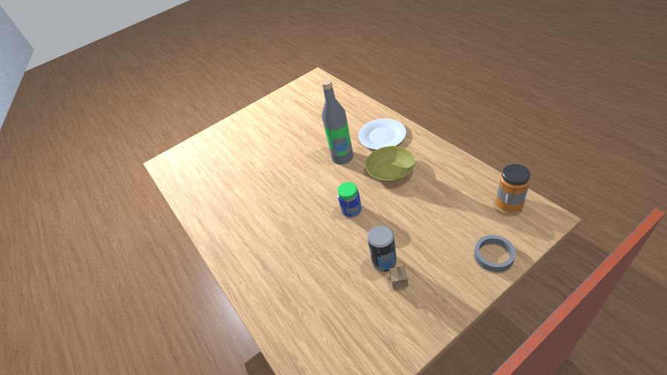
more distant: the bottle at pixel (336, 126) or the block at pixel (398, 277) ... The bottle
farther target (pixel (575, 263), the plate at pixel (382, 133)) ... Pixel (575, 263)
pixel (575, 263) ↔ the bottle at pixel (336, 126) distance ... 1.26 meters
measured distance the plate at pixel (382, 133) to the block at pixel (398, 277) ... 0.60 meters
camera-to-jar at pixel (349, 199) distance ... 1.14 meters
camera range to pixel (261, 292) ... 1.08 meters
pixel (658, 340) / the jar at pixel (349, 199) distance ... 1.31 meters
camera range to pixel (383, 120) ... 1.46 meters
